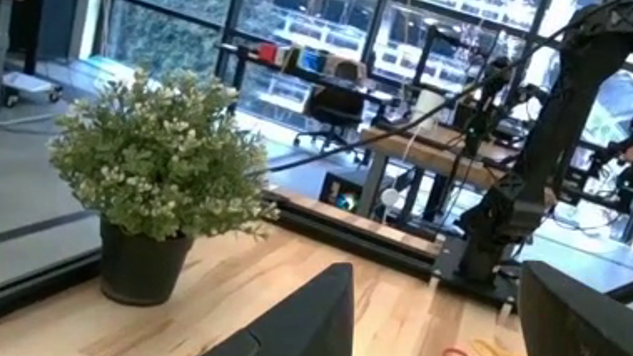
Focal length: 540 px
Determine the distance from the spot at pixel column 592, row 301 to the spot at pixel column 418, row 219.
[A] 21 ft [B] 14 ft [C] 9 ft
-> C
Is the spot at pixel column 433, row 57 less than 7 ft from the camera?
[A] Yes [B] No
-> B
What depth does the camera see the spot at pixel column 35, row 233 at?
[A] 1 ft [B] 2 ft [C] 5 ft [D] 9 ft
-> D
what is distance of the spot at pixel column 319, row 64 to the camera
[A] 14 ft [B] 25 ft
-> A
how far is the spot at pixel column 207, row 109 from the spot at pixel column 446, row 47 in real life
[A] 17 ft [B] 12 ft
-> B
